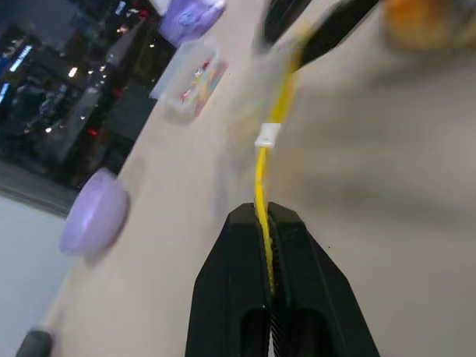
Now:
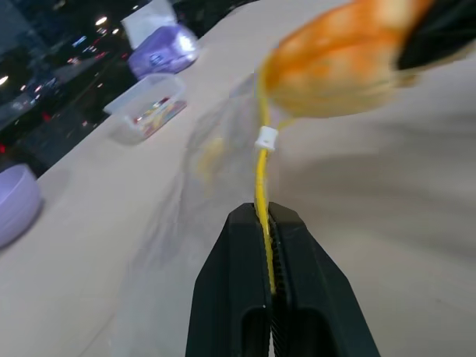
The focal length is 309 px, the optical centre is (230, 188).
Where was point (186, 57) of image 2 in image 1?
[215, 5]
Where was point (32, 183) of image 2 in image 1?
[113, 184]
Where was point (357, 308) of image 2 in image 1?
on the gripper
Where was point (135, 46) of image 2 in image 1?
[163, 11]
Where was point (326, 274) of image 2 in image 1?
on the gripper
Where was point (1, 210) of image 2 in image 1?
[98, 215]
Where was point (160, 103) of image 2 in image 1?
[202, 69]
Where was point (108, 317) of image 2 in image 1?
hidden
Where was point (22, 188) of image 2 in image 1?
[107, 191]
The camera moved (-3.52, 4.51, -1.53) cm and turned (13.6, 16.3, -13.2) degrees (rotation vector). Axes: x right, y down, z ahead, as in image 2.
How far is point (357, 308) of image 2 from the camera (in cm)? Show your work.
In image 1: it moves with the camera, so can't triangulate
Depth by eye ≈ 6.0 cm
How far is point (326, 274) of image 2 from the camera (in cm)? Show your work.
In image 1: it moves with the camera, so can't triangulate
Depth by eye ≈ 6.5 cm
